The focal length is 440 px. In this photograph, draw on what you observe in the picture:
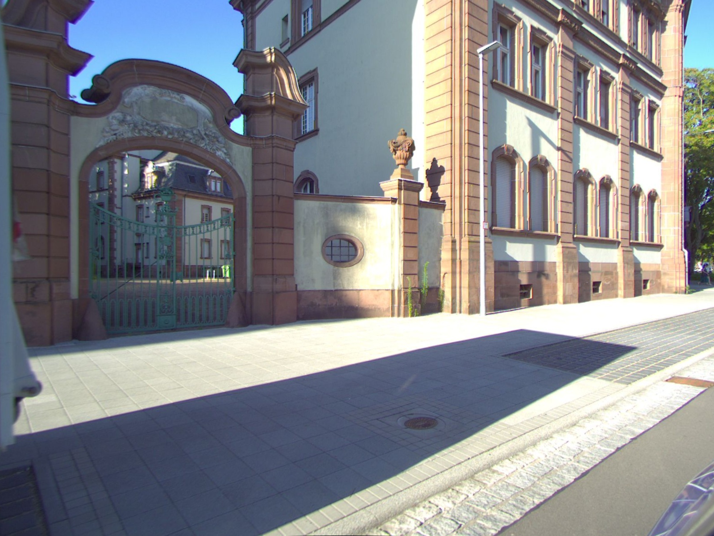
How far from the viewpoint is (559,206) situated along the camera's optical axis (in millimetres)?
16007

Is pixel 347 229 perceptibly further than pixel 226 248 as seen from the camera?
Yes

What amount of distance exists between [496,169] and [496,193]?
0.72m

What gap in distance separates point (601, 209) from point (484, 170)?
859cm

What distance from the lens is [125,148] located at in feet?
29.1

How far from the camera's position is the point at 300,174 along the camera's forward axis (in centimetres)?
1911

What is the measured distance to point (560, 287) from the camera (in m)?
15.9

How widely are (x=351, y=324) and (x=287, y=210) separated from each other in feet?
9.83

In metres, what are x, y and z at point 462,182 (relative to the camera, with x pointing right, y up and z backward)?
(2.94, 2.31, -12.51)

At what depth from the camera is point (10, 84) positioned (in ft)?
5.96

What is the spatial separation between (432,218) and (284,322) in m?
5.09

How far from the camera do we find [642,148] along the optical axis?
20.8 m

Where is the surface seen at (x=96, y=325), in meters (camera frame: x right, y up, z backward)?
(-5.85, -1.24, -9.79)

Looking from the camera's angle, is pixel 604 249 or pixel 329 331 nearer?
pixel 329 331

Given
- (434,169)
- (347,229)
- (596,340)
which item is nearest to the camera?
(596,340)

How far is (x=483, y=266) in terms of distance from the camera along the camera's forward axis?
1221cm

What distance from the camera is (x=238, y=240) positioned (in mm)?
10097

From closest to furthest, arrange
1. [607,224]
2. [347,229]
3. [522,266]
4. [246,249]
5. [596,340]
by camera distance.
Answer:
[596,340], [246,249], [347,229], [522,266], [607,224]

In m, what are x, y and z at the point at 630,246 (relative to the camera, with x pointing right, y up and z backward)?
(11.82, 0.92, -19.51)

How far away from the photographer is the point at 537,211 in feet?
50.7

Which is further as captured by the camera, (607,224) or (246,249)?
(607,224)

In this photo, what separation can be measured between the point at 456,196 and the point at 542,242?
15.1ft

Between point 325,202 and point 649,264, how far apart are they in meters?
18.0
